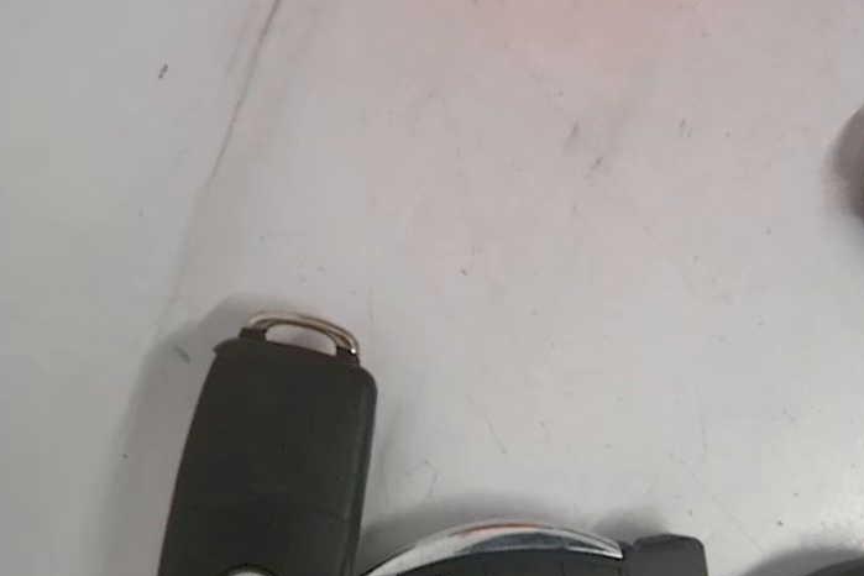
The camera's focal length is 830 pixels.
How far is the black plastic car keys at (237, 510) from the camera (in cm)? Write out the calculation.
Actual span ≈ 3.4 cm
Edge pixels: (171, 500), (360, 531)
Apparent span = √((360 - 171)² + (531 - 500)²) = 192 px
Distance from the camera = focal length × actual span / apparent span = 830 × 3.4 / 192 = 14.7 cm
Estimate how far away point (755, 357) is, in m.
0.193
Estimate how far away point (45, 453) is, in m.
0.156
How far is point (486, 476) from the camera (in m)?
0.178
